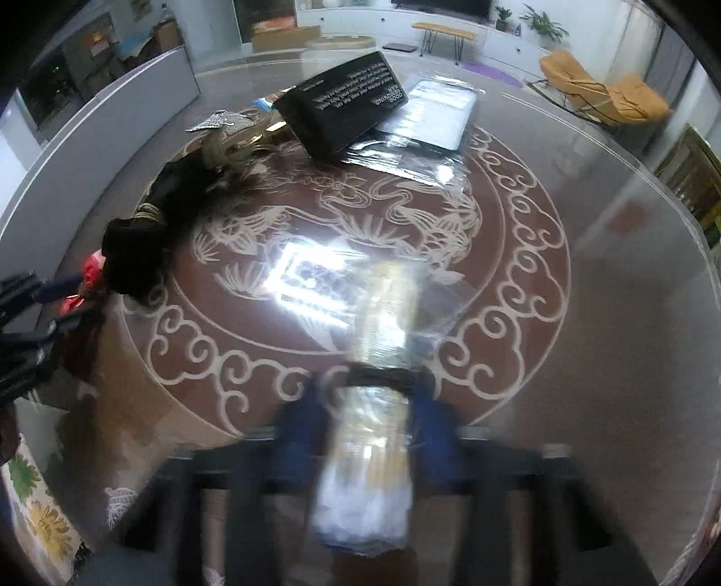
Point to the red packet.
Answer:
[92, 270]

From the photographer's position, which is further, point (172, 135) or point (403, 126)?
point (172, 135)

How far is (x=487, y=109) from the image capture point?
225mm

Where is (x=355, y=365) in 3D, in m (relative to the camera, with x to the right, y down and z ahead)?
(-0.003, 0.022, 0.106)

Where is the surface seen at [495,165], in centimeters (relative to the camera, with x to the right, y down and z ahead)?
(10.6, -11.6, 18.3)

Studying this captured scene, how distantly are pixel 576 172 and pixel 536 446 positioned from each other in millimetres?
256

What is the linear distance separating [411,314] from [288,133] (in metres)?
0.193

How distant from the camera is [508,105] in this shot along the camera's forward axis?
0.236m

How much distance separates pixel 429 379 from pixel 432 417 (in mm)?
35

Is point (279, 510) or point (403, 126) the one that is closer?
point (279, 510)

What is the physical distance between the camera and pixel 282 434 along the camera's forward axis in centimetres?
8.1

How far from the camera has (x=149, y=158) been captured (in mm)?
211

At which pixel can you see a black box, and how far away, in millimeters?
[343,103], 157 millimeters

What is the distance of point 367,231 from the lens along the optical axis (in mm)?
156

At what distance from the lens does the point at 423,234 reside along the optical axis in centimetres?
15.5

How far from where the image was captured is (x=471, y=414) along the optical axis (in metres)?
0.118

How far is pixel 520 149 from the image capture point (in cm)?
19.6

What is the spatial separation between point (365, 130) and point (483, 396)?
0.195m

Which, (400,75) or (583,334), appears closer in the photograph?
(583,334)
